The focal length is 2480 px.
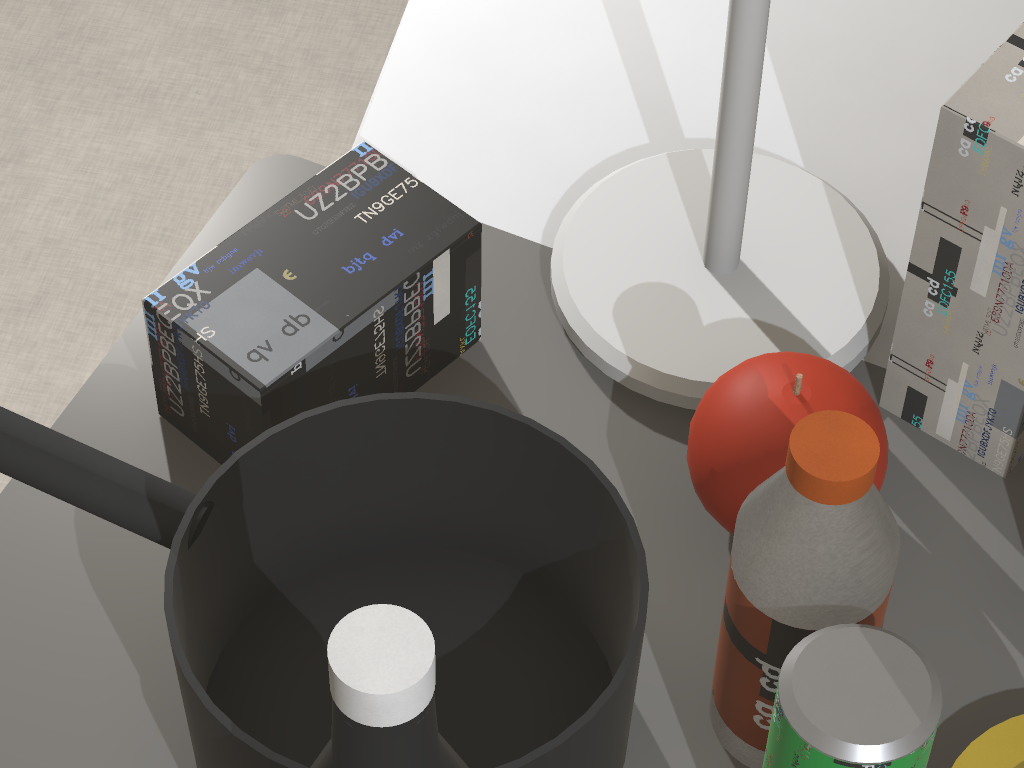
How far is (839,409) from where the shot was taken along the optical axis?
952 mm

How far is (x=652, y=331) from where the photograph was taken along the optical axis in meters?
1.045

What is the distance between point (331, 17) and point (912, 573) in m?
1.343

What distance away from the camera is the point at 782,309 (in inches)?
41.51

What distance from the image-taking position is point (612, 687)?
842 mm

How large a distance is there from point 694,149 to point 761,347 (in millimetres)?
119

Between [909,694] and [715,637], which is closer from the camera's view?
[909,694]

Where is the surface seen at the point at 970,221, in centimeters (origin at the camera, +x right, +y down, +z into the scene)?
(17.3, -6.1, 93.7)

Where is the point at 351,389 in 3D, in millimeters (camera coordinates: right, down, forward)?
(-65, 2, 1002)

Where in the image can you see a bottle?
(800,569)

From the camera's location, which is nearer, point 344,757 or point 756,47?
point 344,757

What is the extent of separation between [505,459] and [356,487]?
2.44 inches

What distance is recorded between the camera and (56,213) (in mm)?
2071

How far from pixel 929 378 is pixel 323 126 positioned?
1.199 m

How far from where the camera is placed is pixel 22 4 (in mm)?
2234

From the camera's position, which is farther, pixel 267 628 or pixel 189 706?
pixel 267 628

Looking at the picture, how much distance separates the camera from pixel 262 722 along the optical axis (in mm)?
937

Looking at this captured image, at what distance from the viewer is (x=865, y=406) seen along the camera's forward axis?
37.87 inches
